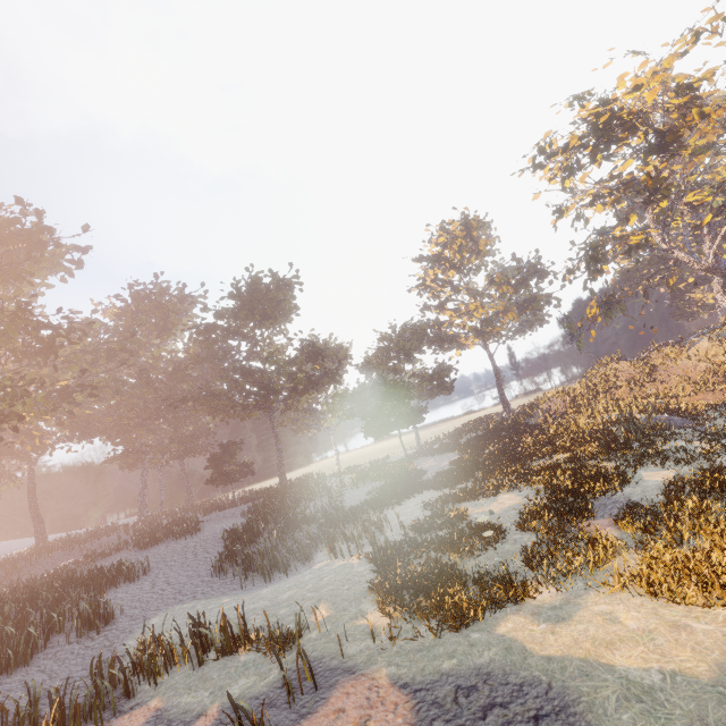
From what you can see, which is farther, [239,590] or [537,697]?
[239,590]

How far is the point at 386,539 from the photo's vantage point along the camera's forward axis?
47.4 ft

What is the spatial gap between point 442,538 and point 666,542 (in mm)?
6969

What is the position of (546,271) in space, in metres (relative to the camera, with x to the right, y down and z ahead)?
(26.94, -13.43, 53.38)

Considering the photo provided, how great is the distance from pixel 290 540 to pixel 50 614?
11861 mm

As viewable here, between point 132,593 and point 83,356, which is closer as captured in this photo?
point 132,593

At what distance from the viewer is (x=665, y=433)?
19203mm

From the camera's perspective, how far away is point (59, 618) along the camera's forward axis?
1652cm

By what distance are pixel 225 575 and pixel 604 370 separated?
128 ft

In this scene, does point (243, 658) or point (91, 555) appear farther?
point (91, 555)

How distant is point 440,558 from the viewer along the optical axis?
12.4 m

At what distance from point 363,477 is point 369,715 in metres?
27.9

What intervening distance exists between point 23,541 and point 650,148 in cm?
9379

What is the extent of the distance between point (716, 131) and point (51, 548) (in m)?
79.7

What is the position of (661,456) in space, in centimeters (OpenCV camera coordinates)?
(1378, 431, 1673)

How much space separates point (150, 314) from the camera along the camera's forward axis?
53.8 m

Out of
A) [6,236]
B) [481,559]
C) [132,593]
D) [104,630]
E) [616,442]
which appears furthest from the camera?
[6,236]

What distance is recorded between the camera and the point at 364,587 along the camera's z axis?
497 inches

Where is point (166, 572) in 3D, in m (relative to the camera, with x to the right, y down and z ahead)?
(-12.78, 13.59, 23.58)

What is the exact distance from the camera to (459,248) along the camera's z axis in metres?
54.8

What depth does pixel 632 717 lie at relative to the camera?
18.4ft

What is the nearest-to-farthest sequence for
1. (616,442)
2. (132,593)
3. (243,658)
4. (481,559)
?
(243,658) < (481,559) < (616,442) < (132,593)

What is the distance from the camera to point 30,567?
3919 cm
